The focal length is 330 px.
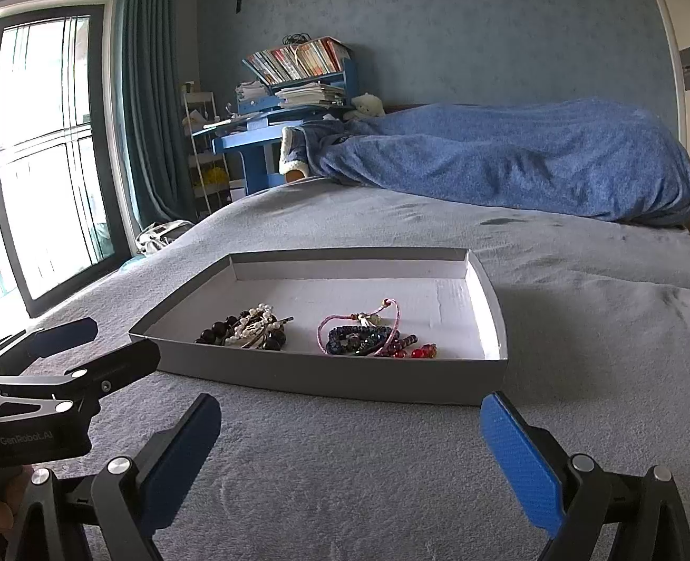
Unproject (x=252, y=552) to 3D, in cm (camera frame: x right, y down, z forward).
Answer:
(-4.3, 12.1, 10.3)

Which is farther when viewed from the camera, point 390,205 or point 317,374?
point 390,205

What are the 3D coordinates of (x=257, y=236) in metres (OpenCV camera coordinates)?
(-0.165, -0.084, 0.596)

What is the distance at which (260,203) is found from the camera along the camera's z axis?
777 millimetres

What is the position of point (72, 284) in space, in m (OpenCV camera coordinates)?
(-1.740, -0.019, 1.533)

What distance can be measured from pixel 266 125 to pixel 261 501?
1.669 metres

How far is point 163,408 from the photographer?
0.645ft

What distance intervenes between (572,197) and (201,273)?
34.75 inches

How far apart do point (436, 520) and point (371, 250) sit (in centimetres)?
27.9

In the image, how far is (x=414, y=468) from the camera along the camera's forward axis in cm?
14.6

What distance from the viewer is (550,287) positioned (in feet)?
1.058

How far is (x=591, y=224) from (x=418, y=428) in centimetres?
70.6

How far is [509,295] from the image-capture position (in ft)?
1.025

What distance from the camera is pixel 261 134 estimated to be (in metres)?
1.525

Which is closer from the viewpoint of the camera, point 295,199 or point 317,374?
point 317,374

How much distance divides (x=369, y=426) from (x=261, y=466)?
6.8 cm

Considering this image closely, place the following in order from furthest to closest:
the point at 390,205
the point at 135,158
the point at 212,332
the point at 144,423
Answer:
the point at 135,158
the point at 390,205
the point at 212,332
the point at 144,423

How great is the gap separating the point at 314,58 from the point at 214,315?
1.719 metres

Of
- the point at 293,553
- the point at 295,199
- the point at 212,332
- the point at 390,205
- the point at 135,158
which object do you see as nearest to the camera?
the point at 293,553

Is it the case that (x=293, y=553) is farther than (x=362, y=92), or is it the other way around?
(x=362, y=92)

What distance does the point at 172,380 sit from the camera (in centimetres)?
22.6

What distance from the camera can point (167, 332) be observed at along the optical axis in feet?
0.915

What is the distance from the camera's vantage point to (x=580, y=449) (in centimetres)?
13.1
